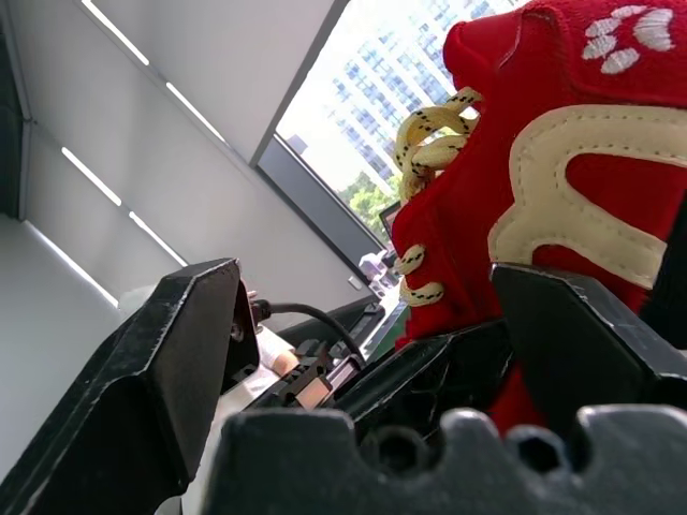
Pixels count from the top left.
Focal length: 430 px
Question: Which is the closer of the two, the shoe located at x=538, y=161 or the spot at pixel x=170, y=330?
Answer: The spot at pixel x=170, y=330

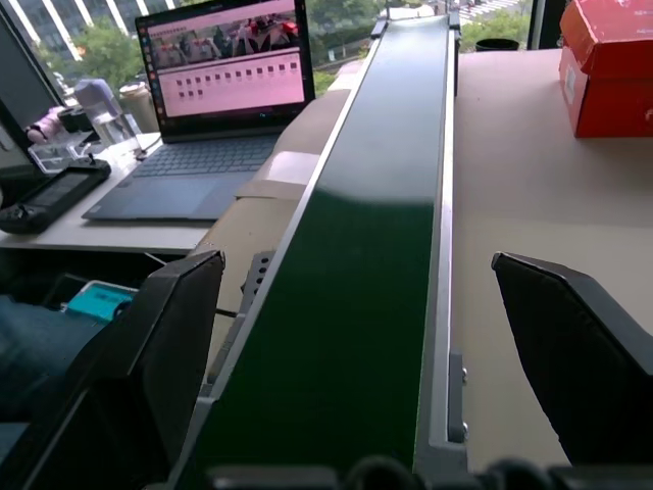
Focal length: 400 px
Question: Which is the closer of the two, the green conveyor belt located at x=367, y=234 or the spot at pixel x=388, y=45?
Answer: The green conveyor belt located at x=367, y=234

